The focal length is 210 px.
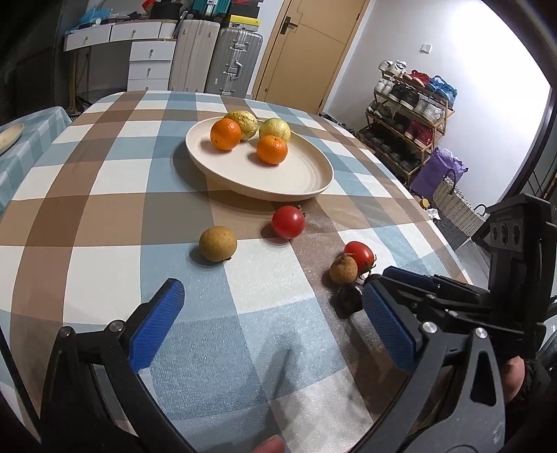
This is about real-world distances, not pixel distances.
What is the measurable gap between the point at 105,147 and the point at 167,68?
59.27 inches

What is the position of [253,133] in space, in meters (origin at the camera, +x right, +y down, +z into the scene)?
(-0.029, -0.125, 0.297)

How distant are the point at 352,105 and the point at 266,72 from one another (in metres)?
1.019

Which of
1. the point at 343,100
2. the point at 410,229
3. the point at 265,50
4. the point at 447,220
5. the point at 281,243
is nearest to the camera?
the point at 281,243

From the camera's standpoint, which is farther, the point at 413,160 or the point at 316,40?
the point at 316,40

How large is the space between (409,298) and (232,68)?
5.780 feet

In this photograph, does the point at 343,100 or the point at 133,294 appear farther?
the point at 343,100

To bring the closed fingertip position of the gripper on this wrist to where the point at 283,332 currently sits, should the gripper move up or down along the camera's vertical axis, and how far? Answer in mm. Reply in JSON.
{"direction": "down", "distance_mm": 45}

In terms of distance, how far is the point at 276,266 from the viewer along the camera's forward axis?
0.575 ft

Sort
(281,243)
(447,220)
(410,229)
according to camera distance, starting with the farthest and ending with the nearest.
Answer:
(447,220) > (410,229) > (281,243)

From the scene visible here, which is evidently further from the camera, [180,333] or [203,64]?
[203,64]

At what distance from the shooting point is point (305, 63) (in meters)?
1.906

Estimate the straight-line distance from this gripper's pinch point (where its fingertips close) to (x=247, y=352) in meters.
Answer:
0.056

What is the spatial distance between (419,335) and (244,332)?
0.107m

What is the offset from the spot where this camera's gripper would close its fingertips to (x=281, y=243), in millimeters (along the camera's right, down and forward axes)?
(8, -12, 65)

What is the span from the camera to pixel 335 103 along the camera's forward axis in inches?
91.15

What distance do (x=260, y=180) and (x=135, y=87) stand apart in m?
1.686

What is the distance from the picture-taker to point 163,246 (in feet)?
0.501

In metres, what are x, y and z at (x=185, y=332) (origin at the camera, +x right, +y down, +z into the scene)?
(-0.056, 0.073, 0.115)

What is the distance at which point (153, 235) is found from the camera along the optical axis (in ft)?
0.514

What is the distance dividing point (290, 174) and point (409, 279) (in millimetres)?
195

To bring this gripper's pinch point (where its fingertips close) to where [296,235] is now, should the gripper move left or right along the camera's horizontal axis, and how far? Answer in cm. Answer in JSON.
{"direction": "right", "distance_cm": 2.1}

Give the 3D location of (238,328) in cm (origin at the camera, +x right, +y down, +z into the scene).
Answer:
(-2.3, 7.4, 12.9)

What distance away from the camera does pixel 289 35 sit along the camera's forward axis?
63.04 inches

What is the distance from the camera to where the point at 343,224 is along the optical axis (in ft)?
0.810

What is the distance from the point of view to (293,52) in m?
1.778

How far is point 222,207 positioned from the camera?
204mm
